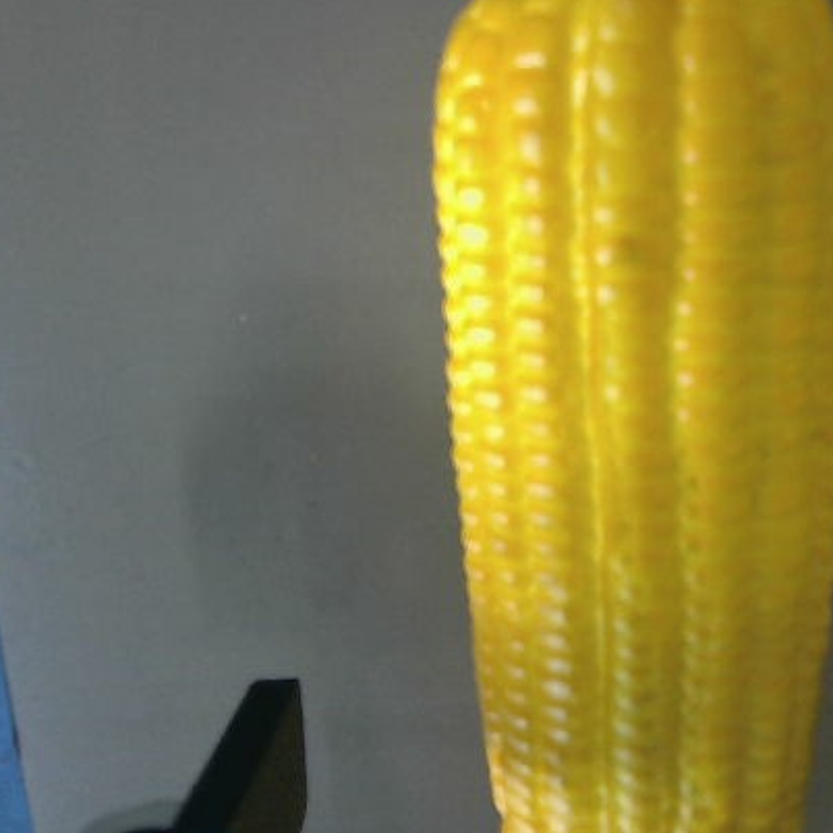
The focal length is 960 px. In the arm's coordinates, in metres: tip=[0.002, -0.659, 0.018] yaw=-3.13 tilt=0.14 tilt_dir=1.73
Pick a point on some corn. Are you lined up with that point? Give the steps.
Corn: at (643, 392)
Where the gripper would land: (584, 680)
Gap right in the picture ~ 0.002 m
Gap up in the picture ~ 0.066 m
Picture right, in the arm's axes = (cos(yaw), sin(yaw)) = (cos(-3.13), sin(-3.13)) = (-1.000, -0.012)
Picture up, in the arm's axes = (-sin(yaw), cos(yaw)) = (0.012, -1.000)
Move = gap right * picture right + gap up * picture up = 0.002 * (-1.000, -0.012) + 0.066 * (0.012, -1.000) = (-0.001, -0.066) m
Goal = tip + move = (0.002, -0.659) + (-0.001, -0.066) = (0.001, -0.725) m
Distance to move = sqrt((-0.001)**2 + (-0.066)**2) = 0.066 m
Lined up (within 0.02 m)? 0.066 >= 0.02, so no
